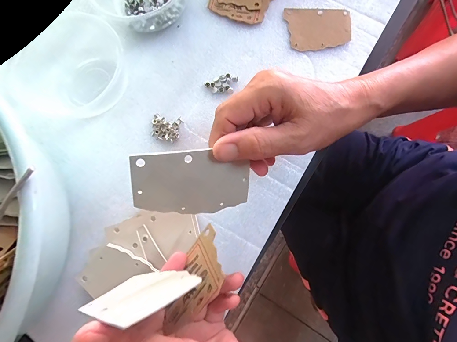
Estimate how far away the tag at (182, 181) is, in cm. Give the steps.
Edges: (131, 186), (249, 178)
Real size ≈ 8.8 cm
Size in pixels = sqrt((249 - 131)^2 + (186 - 178)^2) = 118 px
Focal length ≈ 270 px
Distance = focal length * real size / size in pixels = 270 * 8.8 / 118 = 20.1 cm
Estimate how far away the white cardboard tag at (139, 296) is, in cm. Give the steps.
Edges: (78, 310), (201, 278)
Real size ≈ 8.7 cm
Size in pixels = sqrt((201 - 78)^2 + (310 - 278)^2) = 127 px
Distance = focal length * real size / size in pixels = 270 * 8.7 / 127 = 18.5 cm
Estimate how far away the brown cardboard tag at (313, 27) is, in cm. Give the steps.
Edges: (282, 17), (350, 17)
Real size ≈ 8.0 cm
Size in pixels = 350 - 282 = 68 px
Distance = focal length * real size / size in pixels = 270 * 8.0 / 68 = 31.8 cm
